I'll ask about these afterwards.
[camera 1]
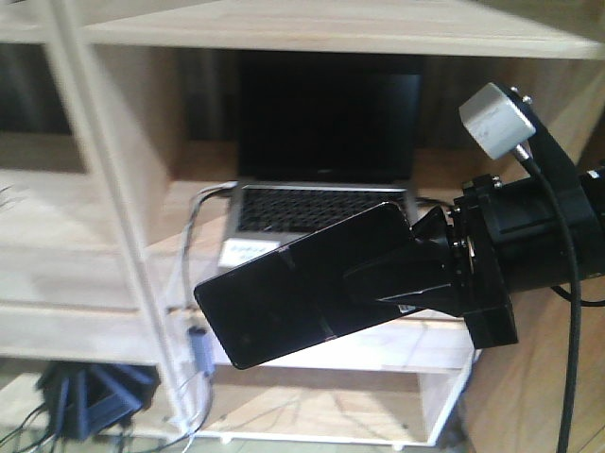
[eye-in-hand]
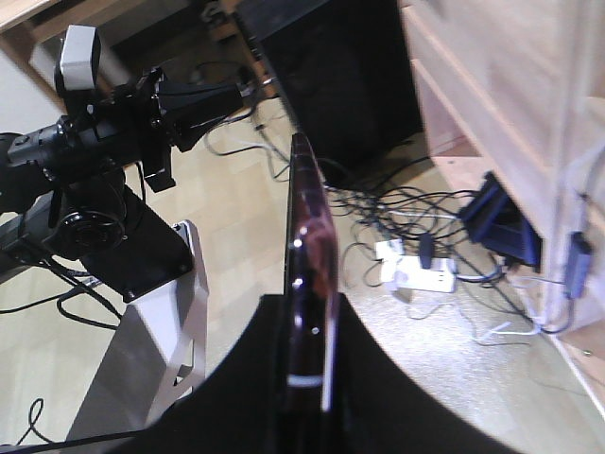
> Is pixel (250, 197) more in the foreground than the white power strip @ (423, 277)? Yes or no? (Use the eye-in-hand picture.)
no
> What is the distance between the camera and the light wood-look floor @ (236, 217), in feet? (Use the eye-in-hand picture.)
5.4 ft
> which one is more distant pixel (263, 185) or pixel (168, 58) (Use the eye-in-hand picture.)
pixel (168, 58)
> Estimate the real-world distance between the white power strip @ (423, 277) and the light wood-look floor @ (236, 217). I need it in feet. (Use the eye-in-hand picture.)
2.3 ft
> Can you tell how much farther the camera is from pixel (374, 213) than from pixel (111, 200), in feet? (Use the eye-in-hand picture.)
3.3 ft
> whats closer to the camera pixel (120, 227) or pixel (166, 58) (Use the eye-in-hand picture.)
pixel (120, 227)
